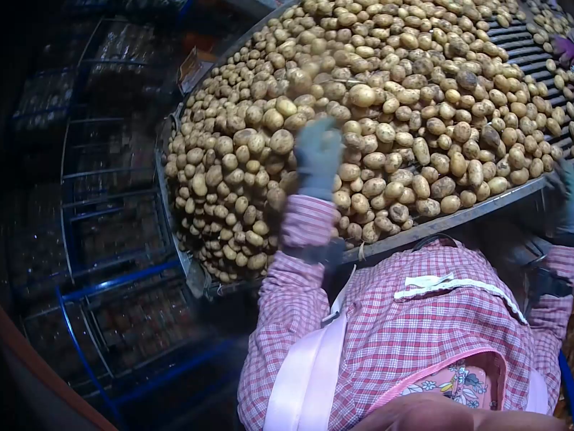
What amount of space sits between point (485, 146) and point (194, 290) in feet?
4.484

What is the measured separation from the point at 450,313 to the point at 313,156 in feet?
1.084

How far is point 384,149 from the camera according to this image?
1.642 feet

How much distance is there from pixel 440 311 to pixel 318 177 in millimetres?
301

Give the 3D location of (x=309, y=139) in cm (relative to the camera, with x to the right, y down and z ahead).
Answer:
(4.0, -14.4, 39.6)

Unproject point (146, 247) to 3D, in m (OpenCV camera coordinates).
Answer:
(-3.191, 0.652, 4.207)

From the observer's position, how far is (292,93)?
53.9cm

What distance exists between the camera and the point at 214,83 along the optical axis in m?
0.801

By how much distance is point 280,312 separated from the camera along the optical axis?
29.8 centimetres

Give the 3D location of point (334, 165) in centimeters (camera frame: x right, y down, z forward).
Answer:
(8.8, -9.5, 40.1)

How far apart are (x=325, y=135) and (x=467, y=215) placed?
15.01 inches

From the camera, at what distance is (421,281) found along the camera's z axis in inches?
9.05

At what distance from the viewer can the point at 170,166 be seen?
649 millimetres

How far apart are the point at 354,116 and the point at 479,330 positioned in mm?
517

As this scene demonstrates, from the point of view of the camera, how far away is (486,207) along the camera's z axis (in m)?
0.364

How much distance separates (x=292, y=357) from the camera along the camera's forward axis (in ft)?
0.616

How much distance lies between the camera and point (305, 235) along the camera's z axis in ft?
1.249
